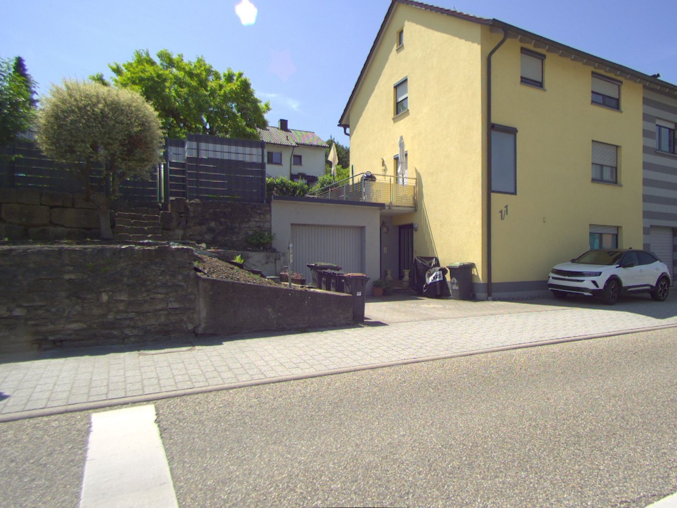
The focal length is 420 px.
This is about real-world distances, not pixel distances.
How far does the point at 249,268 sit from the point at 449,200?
6892 millimetres

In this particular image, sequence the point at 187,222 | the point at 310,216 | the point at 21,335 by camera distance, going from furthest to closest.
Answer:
the point at 310,216 → the point at 187,222 → the point at 21,335

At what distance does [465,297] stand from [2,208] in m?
11.5

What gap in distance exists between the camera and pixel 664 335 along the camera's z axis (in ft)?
24.1

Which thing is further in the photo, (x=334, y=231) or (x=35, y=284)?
(x=334, y=231)

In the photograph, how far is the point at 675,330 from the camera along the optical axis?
781 centimetres

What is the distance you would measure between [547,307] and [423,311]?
3.45 m

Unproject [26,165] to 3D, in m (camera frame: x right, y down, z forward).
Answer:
(-7.23, -1.97, 10.16)

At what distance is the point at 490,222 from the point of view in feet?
40.3

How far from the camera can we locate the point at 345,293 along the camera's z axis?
7.93 metres

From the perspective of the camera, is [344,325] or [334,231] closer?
[344,325]

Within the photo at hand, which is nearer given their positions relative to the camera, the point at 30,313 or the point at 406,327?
the point at 30,313

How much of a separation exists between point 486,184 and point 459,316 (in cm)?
489

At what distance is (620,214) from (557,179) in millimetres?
3764

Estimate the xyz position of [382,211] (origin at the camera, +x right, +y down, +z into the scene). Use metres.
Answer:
(1.70, -1.56, 15.87)

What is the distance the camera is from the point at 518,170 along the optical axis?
12765 mm

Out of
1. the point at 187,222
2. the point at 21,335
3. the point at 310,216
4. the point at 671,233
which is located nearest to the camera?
the point at 21,335

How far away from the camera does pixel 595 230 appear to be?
14765 mm

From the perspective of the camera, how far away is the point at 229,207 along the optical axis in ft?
38.1

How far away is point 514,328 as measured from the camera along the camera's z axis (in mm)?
7675

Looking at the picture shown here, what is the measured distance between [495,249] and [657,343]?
19.3 ft

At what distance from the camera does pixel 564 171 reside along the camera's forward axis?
1374 centimetres

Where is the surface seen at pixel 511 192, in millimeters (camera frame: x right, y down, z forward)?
(5349, -1834, 12601)
